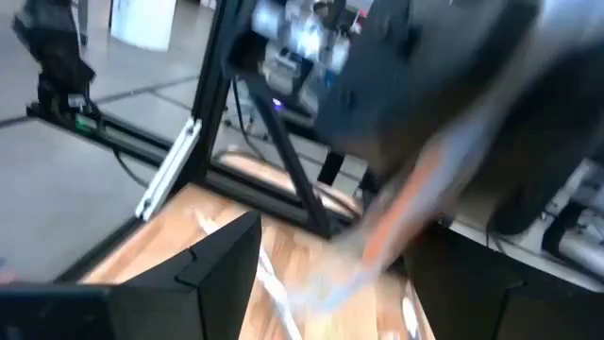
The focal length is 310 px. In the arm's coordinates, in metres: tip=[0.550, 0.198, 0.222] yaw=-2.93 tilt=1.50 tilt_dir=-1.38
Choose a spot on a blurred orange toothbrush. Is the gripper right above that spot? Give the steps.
Blurred orange toothbrush: pixel (401, 212)
Where the gripper would land: (331, 223)
Offset right in the image ≈ 0.007 m
Offset up in the image ≈ -0.025 m (measured parallel to the ground, though from here the point appears above the landing spot)
Image right, in the arm's axes = (cos(yaw), sin(yaw)) = (cos(-2.93), sin(-2.93)) = (-0.978, -0.210)
Image up, in the arm's axes = (-sin(yaw), cos(yaw)) = (0.210, -0.978)
Move = offset right × image right + offset up × image up = 0.007 × (-0.978, -0.210) + (-0.025) × (0.210, -0.978) = (-0.012, 0.023) m
Target = tip + move = (0.550, 0.198) + (-0.012, 0.023) = (0.538, 0.221) m
Length of the move = √((-0.012)² + 0.023²) = 0.026 m
Lined up (within 0.02 m)? 0.026 ≥ 0.02, so no
